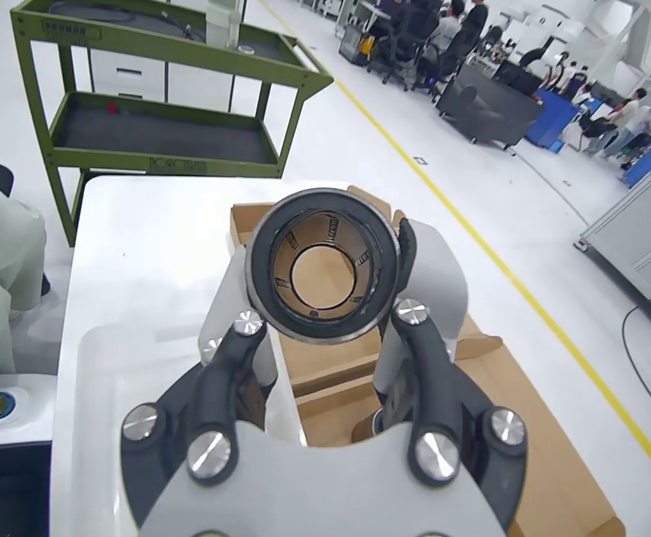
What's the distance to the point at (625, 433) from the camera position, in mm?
It's 1345 millimetres away.
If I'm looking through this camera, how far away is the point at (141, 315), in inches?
The depth is 17.4 inches.
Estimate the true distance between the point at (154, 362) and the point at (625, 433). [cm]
Looks like 202.6 centimetres.
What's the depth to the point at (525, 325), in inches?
Depth: 62.8 inches.
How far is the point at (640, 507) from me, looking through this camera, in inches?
The depth is 43.7 inches.
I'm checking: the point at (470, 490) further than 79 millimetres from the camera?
Nope
